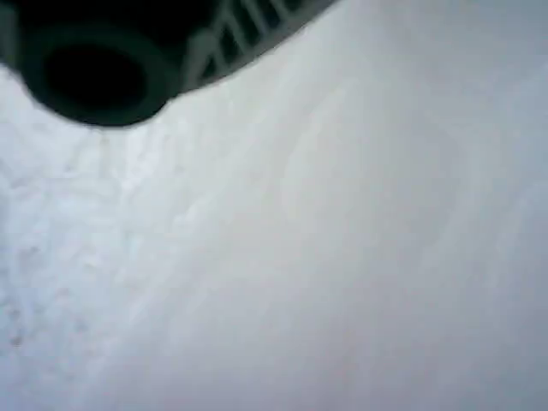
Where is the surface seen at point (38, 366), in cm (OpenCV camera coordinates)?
(-16.0, 11.7, 27.1)

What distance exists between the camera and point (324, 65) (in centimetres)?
24.6

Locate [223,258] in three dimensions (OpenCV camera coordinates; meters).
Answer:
(-0.031, 0.040, 0.262)

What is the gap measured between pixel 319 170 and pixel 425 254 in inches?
3.65

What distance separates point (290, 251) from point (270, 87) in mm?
108

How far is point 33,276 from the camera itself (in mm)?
262

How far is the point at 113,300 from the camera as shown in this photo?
0.871ft

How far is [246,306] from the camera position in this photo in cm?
26.8

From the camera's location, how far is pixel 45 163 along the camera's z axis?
0.823ft

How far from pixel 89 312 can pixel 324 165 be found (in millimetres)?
188

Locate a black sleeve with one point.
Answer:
(95,79)

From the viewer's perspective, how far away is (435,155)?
255 millimetres

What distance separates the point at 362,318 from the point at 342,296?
22mm

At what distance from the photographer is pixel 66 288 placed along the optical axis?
263 mm

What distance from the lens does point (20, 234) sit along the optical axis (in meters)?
0.257
